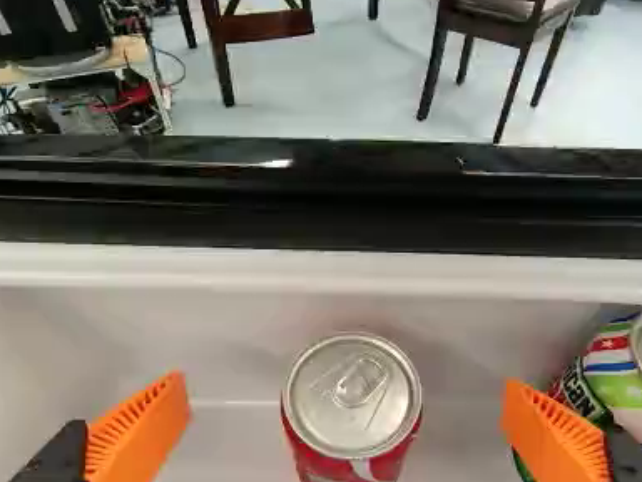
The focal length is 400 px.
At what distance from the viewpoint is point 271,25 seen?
165.5cm

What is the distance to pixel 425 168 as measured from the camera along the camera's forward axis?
0.123 meters

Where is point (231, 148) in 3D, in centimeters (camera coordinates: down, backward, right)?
(-2.8, -13.4, -2.8)

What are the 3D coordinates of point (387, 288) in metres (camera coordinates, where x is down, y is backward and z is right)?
(0.017, -0.140, 0.024)

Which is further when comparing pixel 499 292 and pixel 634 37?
pixel 634 37

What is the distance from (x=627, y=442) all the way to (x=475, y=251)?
0.253ft

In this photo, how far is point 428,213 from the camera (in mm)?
128

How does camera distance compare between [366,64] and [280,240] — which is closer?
[280,240]

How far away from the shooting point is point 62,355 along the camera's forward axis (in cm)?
18.6

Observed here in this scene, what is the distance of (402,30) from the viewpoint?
8.492 ft

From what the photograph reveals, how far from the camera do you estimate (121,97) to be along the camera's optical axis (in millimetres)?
1447

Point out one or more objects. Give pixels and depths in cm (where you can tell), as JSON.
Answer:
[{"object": "door shelf", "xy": [218, 449]}, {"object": "wooden chair", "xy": [519, 0], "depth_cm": 141.8}, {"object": "red can", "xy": [353, 424]}]

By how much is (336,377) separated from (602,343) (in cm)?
10.9

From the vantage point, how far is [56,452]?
119 mm

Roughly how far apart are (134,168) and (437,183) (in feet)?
0.299

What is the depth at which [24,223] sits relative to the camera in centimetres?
14.3

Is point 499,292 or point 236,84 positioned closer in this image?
point 499,292

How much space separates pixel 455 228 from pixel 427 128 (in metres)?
1.752
